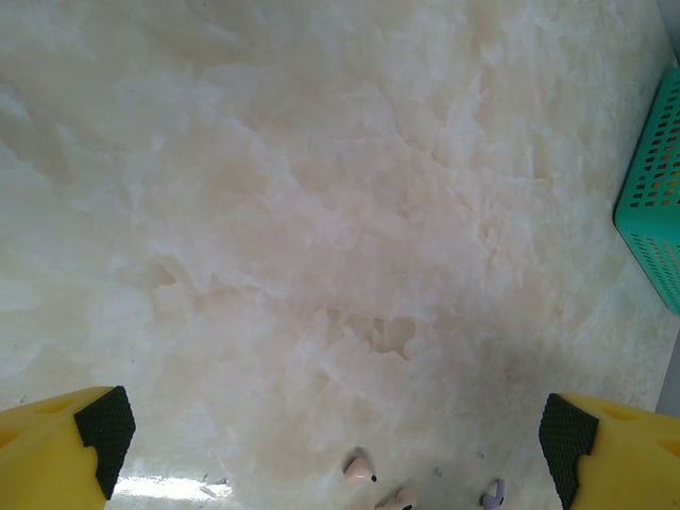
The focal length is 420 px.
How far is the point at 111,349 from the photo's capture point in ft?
0.560

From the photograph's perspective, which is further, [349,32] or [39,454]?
[349,32]

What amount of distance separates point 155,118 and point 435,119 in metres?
0.169

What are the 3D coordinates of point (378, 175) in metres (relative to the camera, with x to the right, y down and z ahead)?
(0.027, -0.048, 0.242)

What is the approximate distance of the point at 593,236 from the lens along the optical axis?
41.6 centimetres

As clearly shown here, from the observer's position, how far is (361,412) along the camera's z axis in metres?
0.260

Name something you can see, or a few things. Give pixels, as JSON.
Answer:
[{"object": "pale purple earbud", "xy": [496, 503]}]

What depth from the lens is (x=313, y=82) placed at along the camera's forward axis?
209 mm

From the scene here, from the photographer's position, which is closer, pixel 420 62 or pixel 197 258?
pixel 197 258

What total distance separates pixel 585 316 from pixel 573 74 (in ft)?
0.778

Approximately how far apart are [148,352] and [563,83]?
14.59 inches

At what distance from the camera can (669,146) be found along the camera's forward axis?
41.3 centimetres

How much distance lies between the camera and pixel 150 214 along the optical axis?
17.3cm

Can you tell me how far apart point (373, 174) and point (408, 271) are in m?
0.067

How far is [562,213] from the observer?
1.225 feet

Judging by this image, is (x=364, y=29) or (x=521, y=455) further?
(x=521, y=455)

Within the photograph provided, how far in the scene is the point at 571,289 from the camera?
0.403 m

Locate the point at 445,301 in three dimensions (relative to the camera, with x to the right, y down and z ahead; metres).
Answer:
(0.079, 0.030, 0.293)
